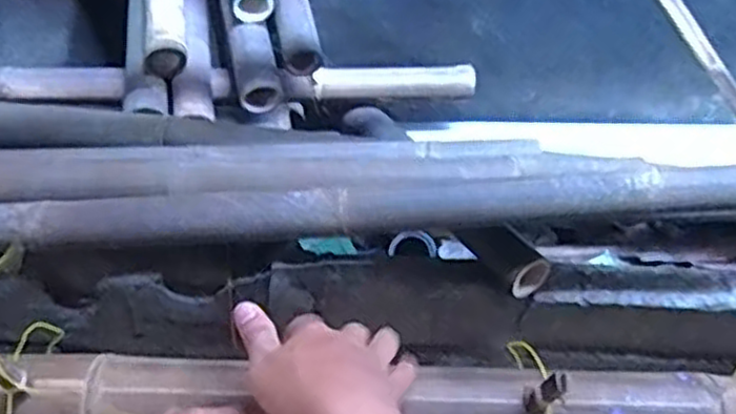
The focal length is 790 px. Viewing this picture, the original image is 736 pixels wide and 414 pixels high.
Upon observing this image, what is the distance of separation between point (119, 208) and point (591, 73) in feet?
3.27

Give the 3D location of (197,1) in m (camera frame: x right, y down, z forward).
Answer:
(-0.328, -0.395, 1.512)

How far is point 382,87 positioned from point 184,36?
0.39 meters

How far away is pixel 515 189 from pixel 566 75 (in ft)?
1.99

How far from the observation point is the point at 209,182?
118.9 cm

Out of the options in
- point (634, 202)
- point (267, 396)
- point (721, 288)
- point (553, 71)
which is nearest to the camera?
point (267, 396)

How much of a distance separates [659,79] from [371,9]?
2.049ft

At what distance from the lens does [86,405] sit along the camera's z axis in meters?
0.56

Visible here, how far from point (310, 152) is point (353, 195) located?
12.6cm

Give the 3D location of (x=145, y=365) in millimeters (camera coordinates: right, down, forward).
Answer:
(-169, 120, 598)

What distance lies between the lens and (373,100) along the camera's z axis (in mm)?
1547

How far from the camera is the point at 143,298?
1412 mm

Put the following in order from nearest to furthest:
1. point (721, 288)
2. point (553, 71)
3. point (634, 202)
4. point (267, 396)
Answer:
1. point (267, 396)
2. point (634, 202)
3. point (721, 288)
4. point (553, 71)

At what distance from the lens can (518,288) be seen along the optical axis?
1.28 metres

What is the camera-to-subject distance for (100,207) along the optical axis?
45.69 inches

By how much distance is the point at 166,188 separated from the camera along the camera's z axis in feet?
3.88

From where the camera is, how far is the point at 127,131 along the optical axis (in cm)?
133.5

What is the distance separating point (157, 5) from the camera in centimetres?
145.3

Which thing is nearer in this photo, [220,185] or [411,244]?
[220,185]

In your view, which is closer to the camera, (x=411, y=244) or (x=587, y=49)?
(x=587, y=49)

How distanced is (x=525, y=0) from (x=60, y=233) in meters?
0.93

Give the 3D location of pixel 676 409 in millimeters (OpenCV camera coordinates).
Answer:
(231, 152, 590)

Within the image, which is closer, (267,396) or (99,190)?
(267,396)
